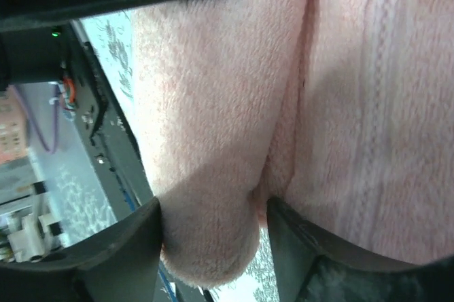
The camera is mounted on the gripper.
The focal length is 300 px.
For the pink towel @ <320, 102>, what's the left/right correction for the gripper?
I'd say 0.044 metres right.
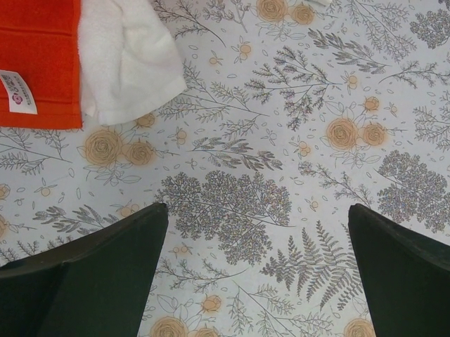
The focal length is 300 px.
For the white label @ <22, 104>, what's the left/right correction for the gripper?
I'd say 0.258 metres left.
